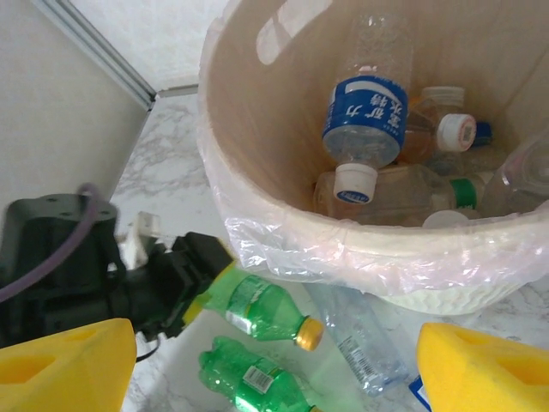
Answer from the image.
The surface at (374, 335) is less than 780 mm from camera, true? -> yes
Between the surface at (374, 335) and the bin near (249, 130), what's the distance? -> 256 mm
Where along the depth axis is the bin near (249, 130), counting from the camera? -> 257 mm
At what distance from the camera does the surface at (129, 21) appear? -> 652 mm
